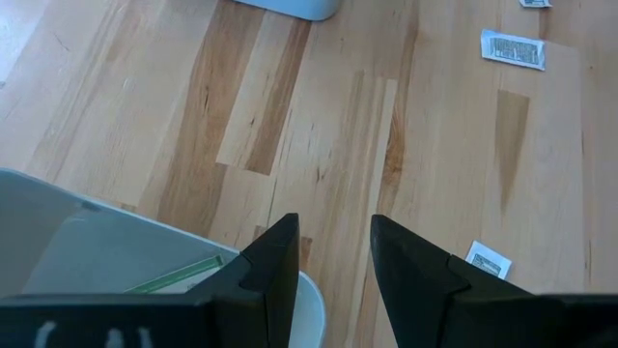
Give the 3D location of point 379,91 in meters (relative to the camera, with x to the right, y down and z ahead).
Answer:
(0.061, -0.076, 0.276)

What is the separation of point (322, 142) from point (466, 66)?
16.0 centimetres

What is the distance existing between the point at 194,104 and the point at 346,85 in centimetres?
13.0

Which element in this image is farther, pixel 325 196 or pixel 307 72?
pixel 307 72

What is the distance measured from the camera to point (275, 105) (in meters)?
0.263

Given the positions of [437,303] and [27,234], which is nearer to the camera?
[437,303]

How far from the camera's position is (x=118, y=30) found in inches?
10.56

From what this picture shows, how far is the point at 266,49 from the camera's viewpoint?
277 mm

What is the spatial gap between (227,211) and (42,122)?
161mm

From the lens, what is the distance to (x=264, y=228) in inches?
9.31

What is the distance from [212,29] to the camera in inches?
10.90

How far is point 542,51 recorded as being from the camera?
304mm

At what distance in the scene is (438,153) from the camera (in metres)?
0.266

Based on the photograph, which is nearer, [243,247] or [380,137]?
[243,247]

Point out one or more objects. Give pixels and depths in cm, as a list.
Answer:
- grey tray (87, 253): 21.8 cm

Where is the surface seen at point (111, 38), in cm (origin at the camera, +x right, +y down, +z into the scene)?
(-17.2, -12.0, 26.6)

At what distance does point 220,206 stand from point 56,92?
0.537 ft

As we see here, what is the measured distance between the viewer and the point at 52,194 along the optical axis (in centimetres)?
18.7
